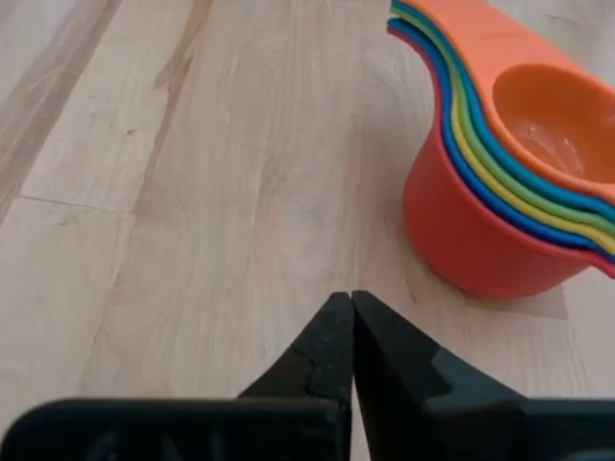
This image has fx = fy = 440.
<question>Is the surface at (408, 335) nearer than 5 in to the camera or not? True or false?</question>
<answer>true</answer>
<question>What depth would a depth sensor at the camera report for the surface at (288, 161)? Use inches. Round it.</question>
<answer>Approximately 8 in.</answer>
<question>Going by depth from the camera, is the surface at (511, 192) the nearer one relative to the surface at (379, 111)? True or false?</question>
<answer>true</answer>
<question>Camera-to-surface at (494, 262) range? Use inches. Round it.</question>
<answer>Roughly 6 in from the viewpoint.</answer>
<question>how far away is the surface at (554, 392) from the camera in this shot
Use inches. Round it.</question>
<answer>Looks like 7 in.</answer>
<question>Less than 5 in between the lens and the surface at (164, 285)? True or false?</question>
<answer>false</answer>
